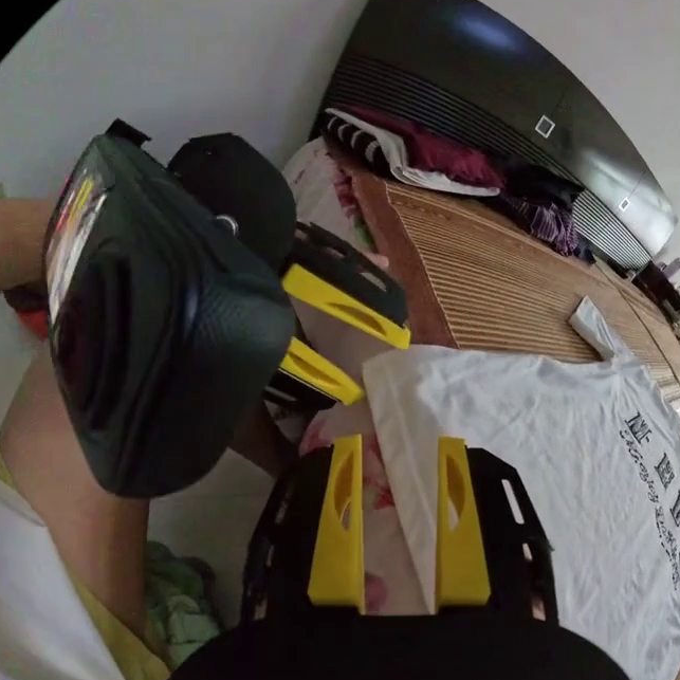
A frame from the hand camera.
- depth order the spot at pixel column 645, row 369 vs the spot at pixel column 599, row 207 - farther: The spot at pixel column 599, row 207.
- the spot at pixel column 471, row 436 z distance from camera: 0.312 meters.
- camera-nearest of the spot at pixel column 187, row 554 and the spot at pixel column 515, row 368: The spot at pixel column 515, row 368.
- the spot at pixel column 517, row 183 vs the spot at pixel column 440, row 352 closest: The spot at pixel column 440, row 352.
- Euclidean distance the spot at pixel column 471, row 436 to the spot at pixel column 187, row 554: 0.977 meters.
